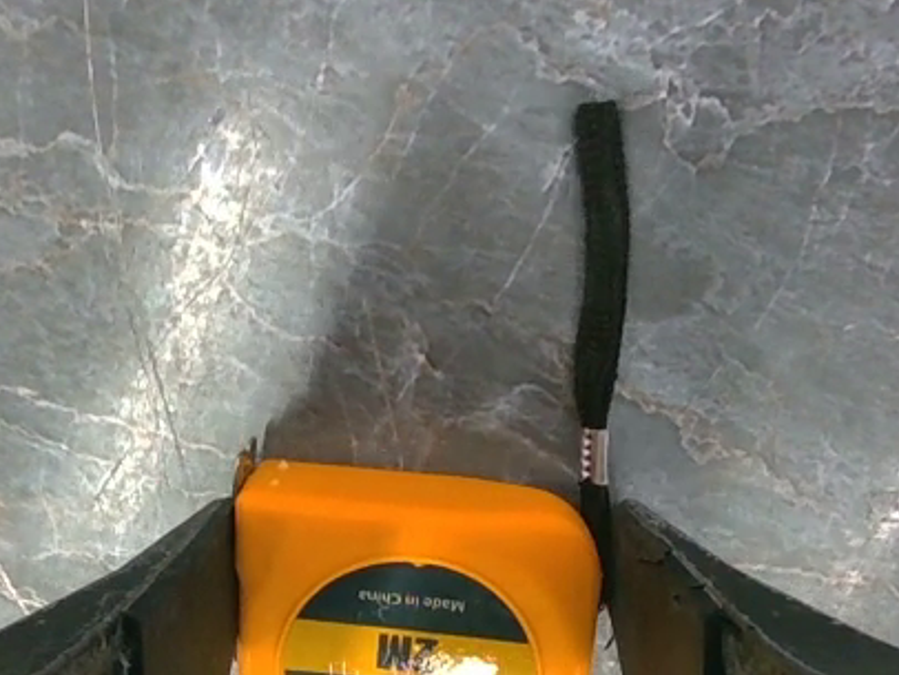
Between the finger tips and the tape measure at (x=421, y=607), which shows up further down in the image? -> the tape measure at (x=421, y=607)
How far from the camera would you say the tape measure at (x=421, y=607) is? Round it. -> 13 centimetres
